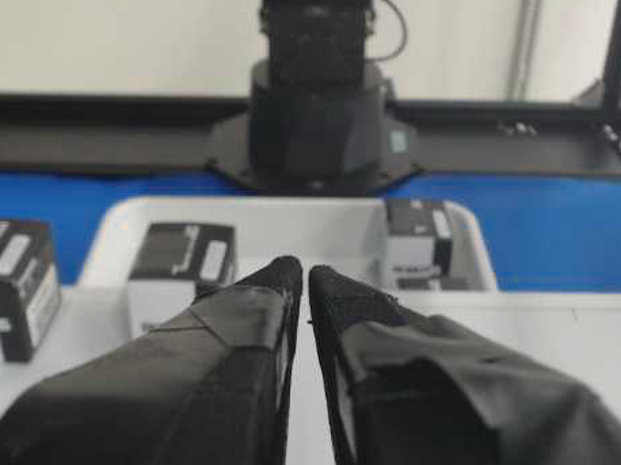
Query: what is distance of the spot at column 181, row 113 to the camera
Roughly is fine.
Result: 94 cm
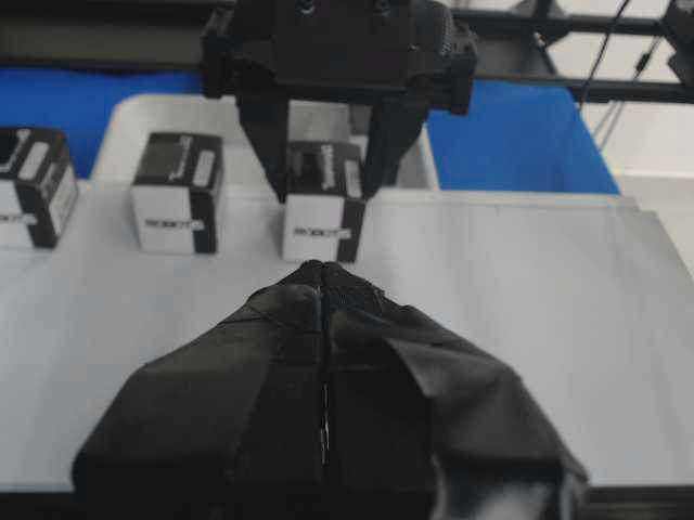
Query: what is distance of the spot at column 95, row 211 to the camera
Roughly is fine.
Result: 48 cm
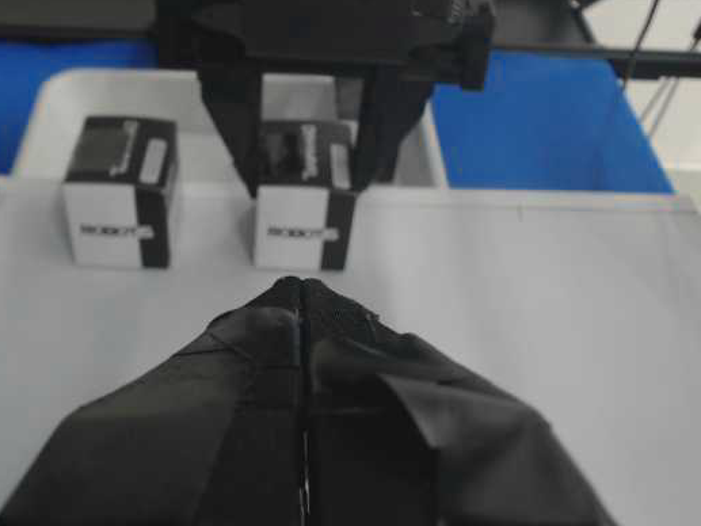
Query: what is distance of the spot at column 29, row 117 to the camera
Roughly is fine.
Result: 66 cm
